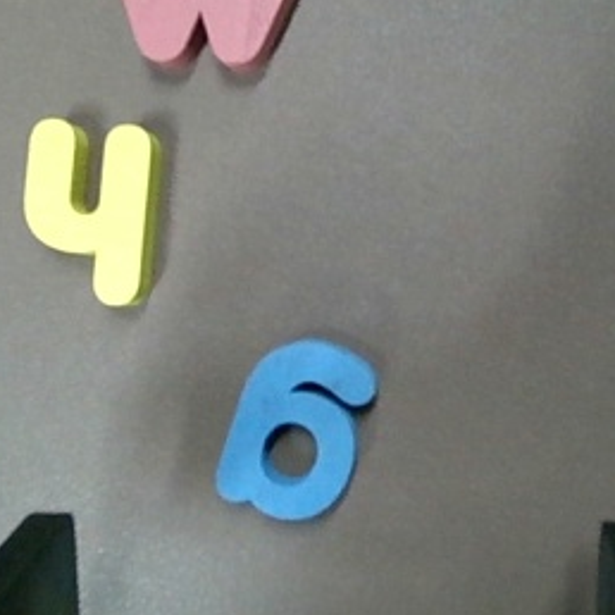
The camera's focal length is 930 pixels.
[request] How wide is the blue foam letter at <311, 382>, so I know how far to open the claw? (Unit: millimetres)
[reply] Around 23 mm
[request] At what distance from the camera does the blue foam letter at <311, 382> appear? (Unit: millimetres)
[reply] Around 172 mm
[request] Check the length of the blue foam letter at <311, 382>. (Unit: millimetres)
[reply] Around 34 mm
